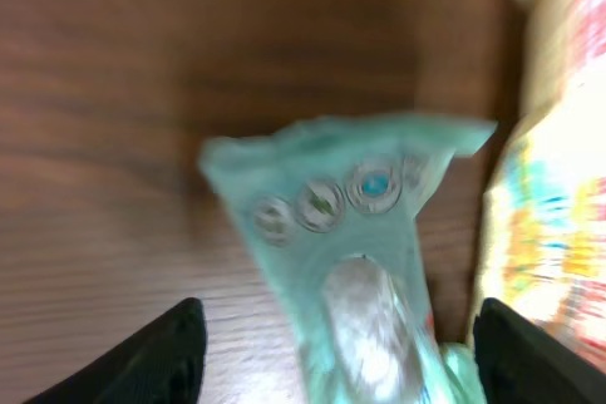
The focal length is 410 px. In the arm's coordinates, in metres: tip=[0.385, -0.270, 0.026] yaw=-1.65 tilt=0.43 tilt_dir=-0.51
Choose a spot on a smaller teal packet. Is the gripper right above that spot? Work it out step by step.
Smaller teal packet: pixel (354, 241)
Going straight down, the gripper lands at: (323, 302)
Error right in the picture ≈ 0.008 m
Error up in the picture ≈ 0.016 m
Picture right, in the arm's axes = (cos(yaw), sin(yaw)) = (cos(-1.65), sin(-1.65)) = (-0.079, -0.997)
Picture up, in the arm's axes = (-sin(yaw), cos(yaw)) = (0.997, -0.079)
Move = error right × picture right + error up × picture up = 0.008 × (-0.079, -0.997) + 0.016 × (0.997, -0.079) = (0.015, -0.009) m
Target = tip + move = (0.385, -0.270) + (0.015, -0.009) = (0.400, -0.279) m
Distance to move = √(0.015² + (-0.009)²) = 0.017 m
Lined up (within 0.02 m)? 0.017 < 0.02, so yes
